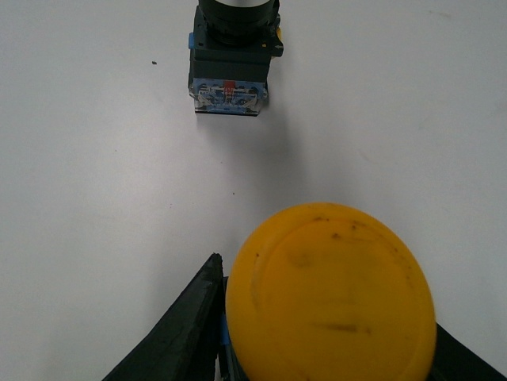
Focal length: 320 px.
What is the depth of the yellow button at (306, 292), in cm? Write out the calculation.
True span ~ 4.1 cm
Edge pixels: (226, 292), (429, 292)
Span in the image = 429 - 226 = 203 px
Distance from the camera = focal length * true span / span in the image = 320 * 4.1 / 203 = 6.5 cm
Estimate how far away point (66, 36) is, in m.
0.159
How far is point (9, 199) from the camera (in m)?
0.125
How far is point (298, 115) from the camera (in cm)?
16.2
